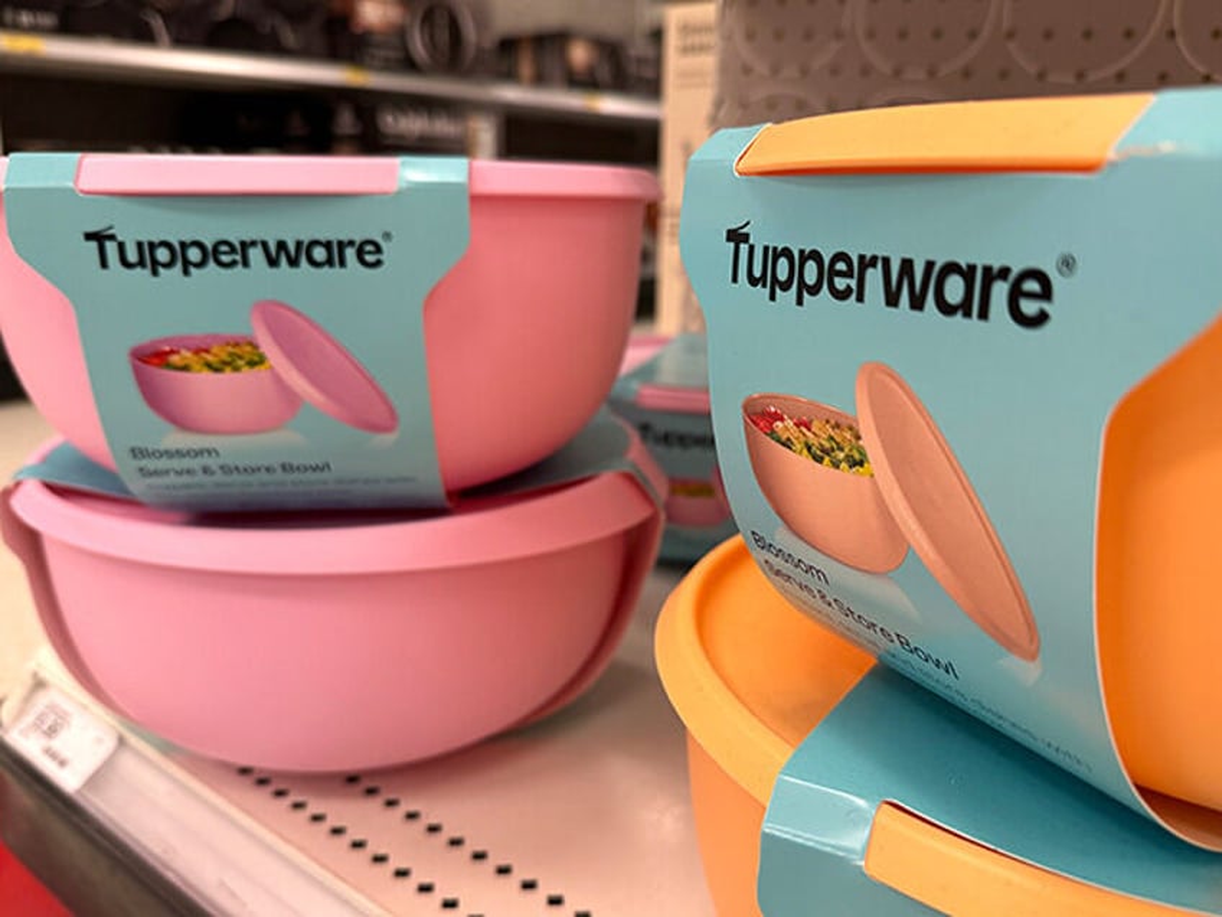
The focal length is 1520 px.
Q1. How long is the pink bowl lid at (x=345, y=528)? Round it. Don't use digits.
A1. Twenty-four centimetres

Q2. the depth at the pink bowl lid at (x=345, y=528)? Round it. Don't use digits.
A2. Fifty-nine centimetres

